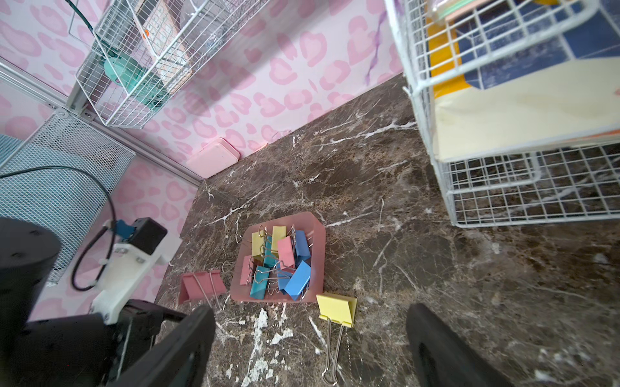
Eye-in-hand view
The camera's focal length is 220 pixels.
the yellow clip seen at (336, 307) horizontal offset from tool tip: right by 0.04 meters
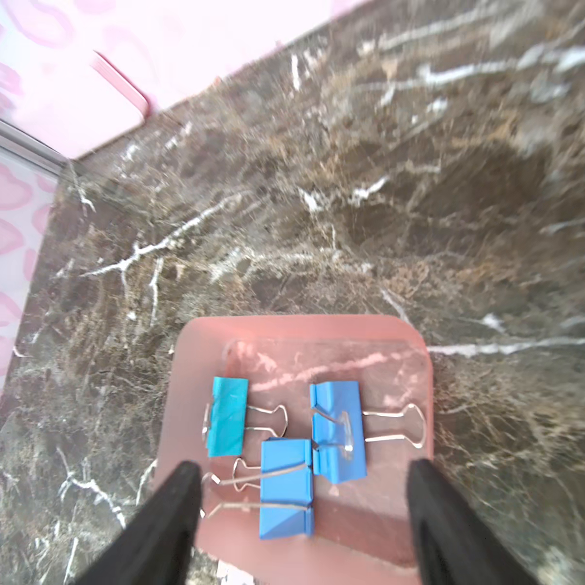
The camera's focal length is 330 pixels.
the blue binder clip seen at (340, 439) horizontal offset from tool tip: right by 0.02 meters
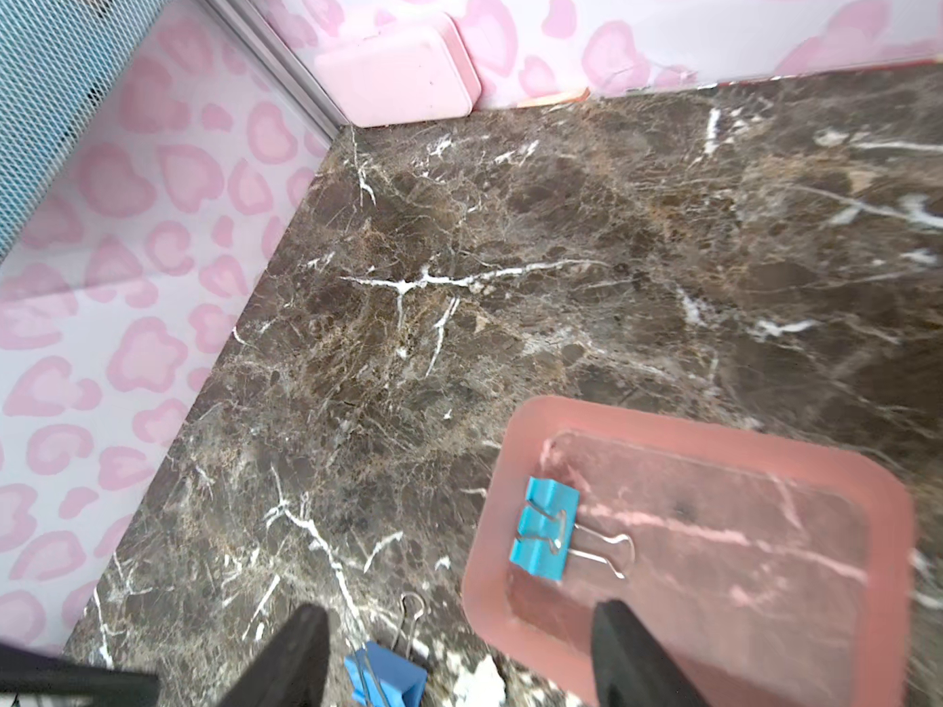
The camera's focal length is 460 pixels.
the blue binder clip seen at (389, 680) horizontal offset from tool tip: left by 0.04 meters
